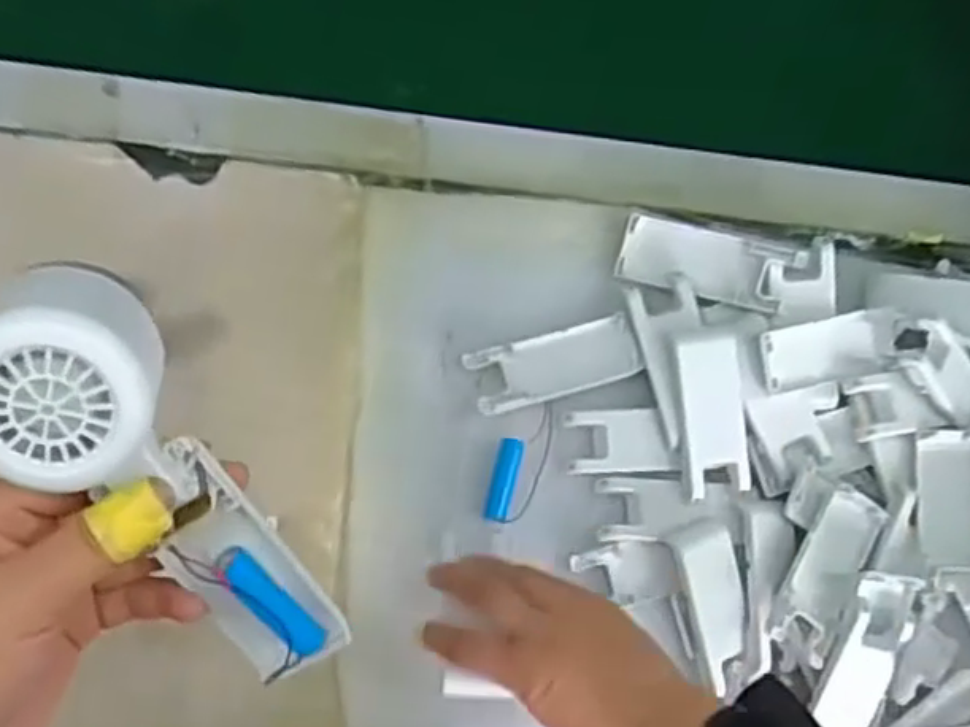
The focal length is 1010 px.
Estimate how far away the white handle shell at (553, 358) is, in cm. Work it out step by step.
Edge pixels: (478, 401), (642, 357)
Real span: about 10.3 cm
Apparent span = sqrt((642 - 478)^2 + (401 - 357)^2) = 170 px
Depth = focal length * real span / apparent span = 1010 * 10.3 / 170 = 61.2 cm
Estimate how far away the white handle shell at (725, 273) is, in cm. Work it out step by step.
Edge pixels: (618, 253), (836, 285)
Real span: about 13.3 cm
Apparent span = sqrt((836 - 618)^2 + (285 - 253)^2) = 220 px
Depth = focal length * real span / apparent span = 1010 * 13.3 / 220 = 61.1 cm
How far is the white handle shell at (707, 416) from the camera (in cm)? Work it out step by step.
Edge pixels: (689, 334), (702, 500)
Real span: about 10.0 cm
Apparent span = sqrt((702 - 689)^2 + (500 - 334)^2) = 167 px
Depth = focal length * real span / apparent span = 1010 * 10.0 / 167 = 60.5 cm
